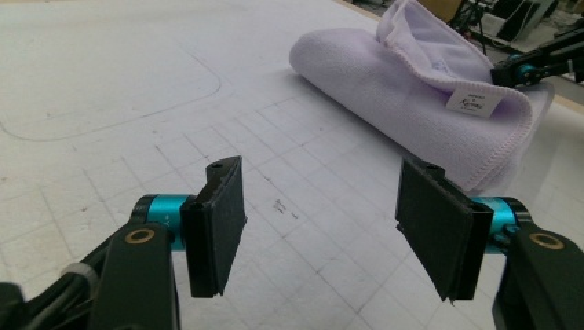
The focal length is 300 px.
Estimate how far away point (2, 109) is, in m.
0.18
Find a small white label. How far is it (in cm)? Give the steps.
Location: (475, 103)
Opposite edges: (471, 114), (475, 93)
Size in pixels = sqrt((475 - 471)^2 + (114 - 93)^2) = 21 px
Real size: about 1.4 cm
Distance from the camera = focal length * real size / size in pixels = 300 * 1.4 / 21 = 20.0 cm
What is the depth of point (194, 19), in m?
0.34
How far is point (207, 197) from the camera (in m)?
0.08
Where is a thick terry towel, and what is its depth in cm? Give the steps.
Location: (391, 74)
Opposite edges: (352, 29), (523, 149)
Size in pixels = sqrt((523 - 352)^2 + (149 - 29)^2) = 209 px
Real size: about 16.7 cm
Distance from the camera = focal length * real size / size in pixels = 300 * 16.7 / 209 = 24.0 cm
